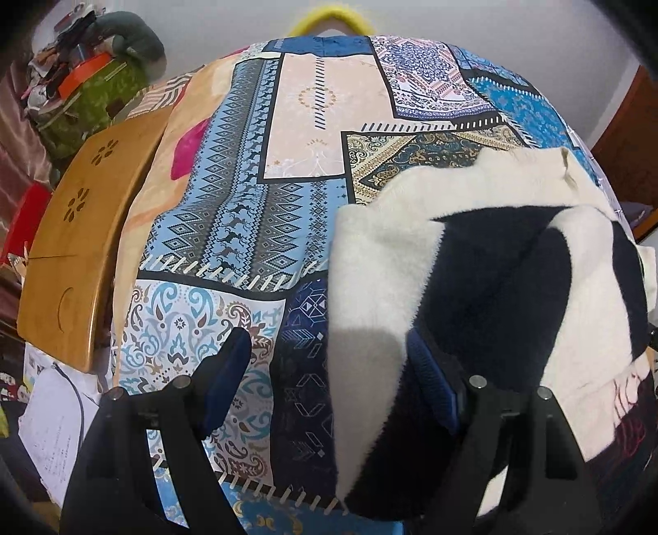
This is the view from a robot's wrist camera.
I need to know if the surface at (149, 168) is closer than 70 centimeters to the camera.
Yep
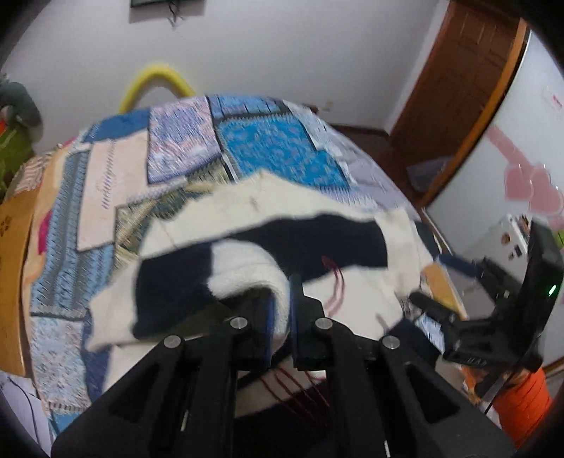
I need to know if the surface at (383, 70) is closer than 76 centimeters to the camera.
Nope
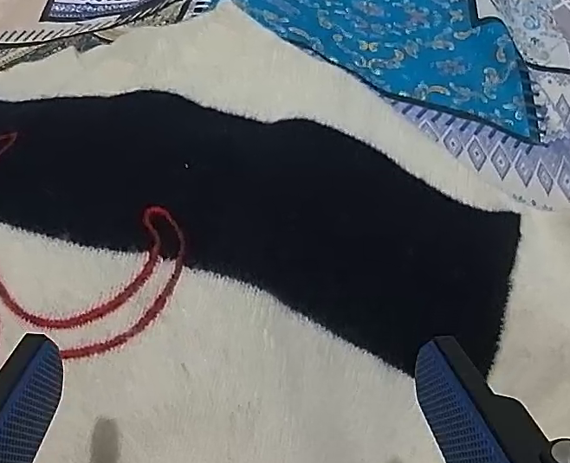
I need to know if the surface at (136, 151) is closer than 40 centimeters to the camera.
Yep
